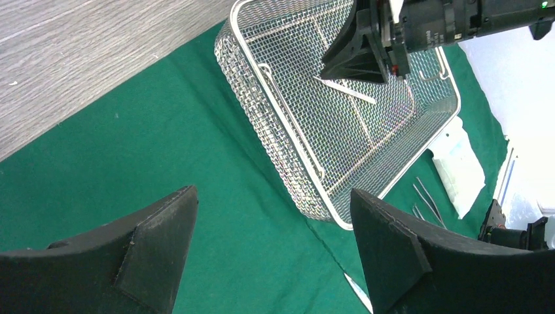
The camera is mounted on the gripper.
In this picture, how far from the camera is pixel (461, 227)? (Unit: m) 0.541 m
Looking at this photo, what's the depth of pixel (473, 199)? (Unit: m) 0.534 m
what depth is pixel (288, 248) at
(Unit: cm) 32.5 cm
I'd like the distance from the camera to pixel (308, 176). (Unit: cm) 27.0 cm
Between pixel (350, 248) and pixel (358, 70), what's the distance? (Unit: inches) 8.9 in
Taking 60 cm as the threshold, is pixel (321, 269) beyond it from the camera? no
